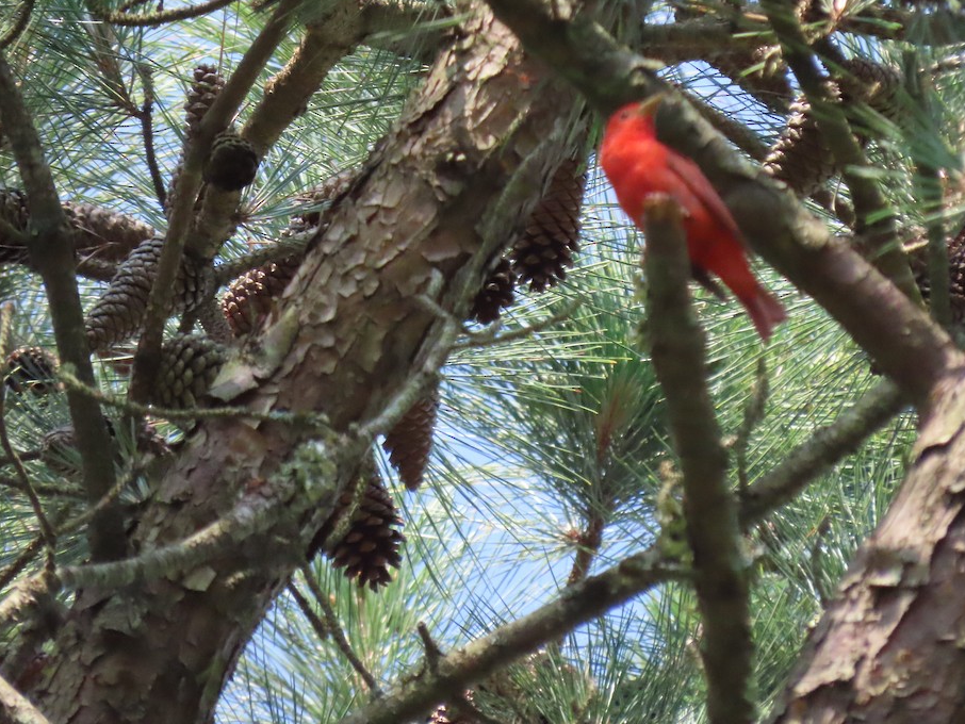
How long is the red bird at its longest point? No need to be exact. 15 cm.
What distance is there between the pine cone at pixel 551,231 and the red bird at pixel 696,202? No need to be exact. 29 cm.
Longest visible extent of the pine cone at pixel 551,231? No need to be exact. 10 cm.
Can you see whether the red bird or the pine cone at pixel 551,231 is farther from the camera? The pine cone.
